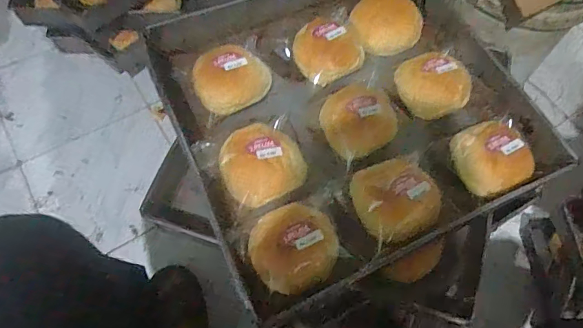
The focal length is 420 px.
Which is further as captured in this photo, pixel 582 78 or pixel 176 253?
pixel 582 78

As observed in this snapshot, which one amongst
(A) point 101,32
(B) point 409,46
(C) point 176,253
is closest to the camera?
(B) point 409,46

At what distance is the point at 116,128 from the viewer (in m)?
1.012

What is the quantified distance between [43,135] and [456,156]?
0.905m

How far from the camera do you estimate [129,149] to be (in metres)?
0.979

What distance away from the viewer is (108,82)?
1026mm

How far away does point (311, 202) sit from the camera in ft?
1.623

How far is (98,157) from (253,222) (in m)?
0.631

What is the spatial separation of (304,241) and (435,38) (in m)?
0.364

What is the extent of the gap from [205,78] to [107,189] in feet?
1.758

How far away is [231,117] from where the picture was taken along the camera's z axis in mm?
546

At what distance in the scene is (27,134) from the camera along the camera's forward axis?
3.264ft

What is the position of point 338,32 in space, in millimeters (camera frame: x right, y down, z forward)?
(63, -177, 554)

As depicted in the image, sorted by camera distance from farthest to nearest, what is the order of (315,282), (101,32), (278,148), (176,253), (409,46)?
(101,32), (176,253), (409,46), (278,148), (315,282)

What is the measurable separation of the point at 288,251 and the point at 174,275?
46.8 centimetres

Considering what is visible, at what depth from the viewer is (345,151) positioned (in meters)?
0.502

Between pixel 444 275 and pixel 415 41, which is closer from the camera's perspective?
pixel 444 275

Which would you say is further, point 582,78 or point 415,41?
point 582,78

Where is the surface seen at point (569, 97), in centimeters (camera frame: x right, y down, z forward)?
(71.0, -16.9, 100.4)

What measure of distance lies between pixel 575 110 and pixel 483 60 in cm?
63.3

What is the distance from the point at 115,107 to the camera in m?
1.028

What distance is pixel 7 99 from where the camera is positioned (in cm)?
102.7

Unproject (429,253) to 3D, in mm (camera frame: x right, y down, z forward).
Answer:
(173, 112, 514)
